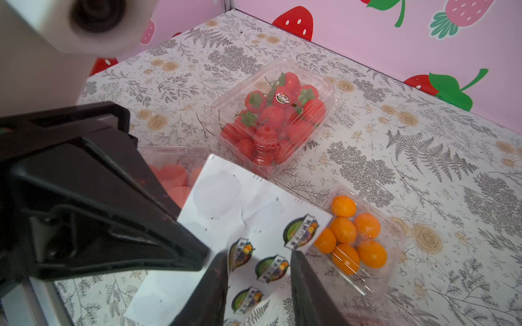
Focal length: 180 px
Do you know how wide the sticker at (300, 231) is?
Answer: Approximately 2.0 centimetres.
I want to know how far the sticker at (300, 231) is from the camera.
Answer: Approximately 10.1 centimetres.
